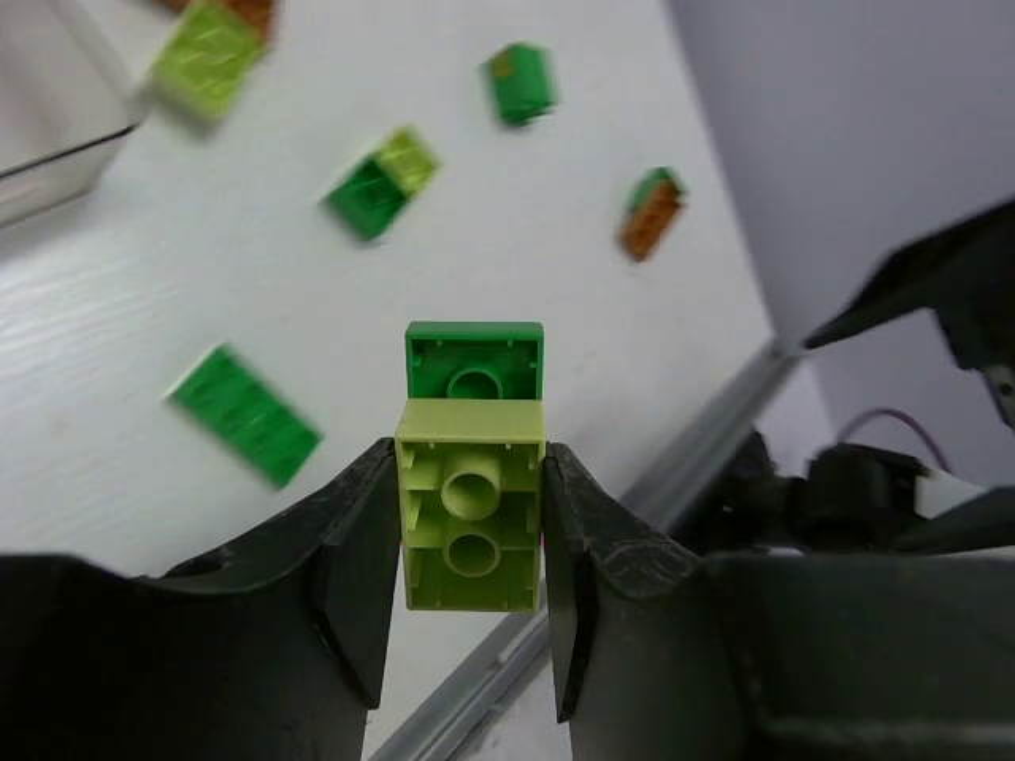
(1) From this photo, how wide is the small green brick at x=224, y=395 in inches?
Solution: The small green brick at x=224, y=395 has a width of 1.2 in.
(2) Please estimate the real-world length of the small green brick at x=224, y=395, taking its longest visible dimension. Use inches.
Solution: The object referred to as the small green brick at x=224, y=395 is roughly 2.5 in long.
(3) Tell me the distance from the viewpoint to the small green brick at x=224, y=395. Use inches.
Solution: From the viewpoint of this photo, the small green brick at x=224, y=395 is 10.6 in away.
